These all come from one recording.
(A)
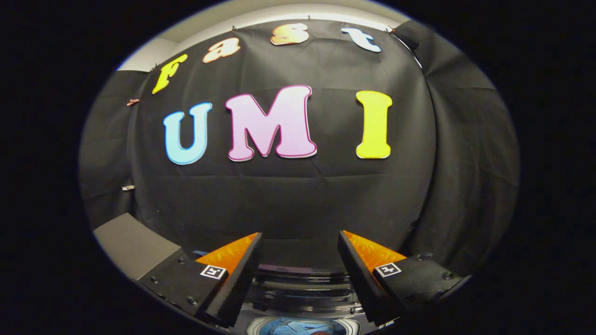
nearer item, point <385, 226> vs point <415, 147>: Point <415, 147>
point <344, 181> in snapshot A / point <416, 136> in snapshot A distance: 45 cm
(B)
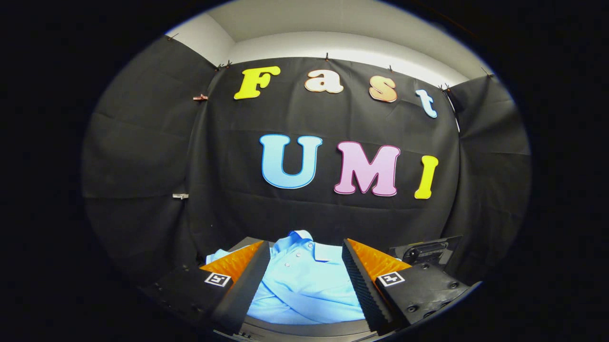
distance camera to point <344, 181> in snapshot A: 61 cm
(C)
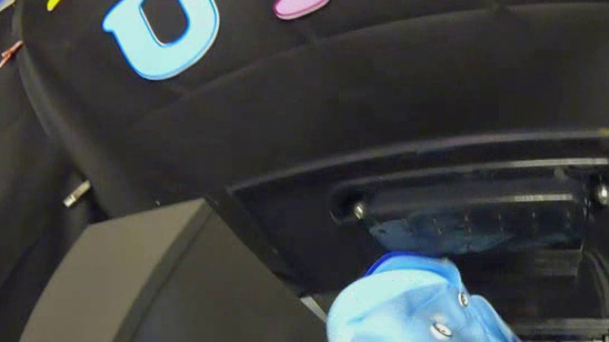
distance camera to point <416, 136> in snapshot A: 55 cm
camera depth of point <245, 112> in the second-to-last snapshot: 77 cm
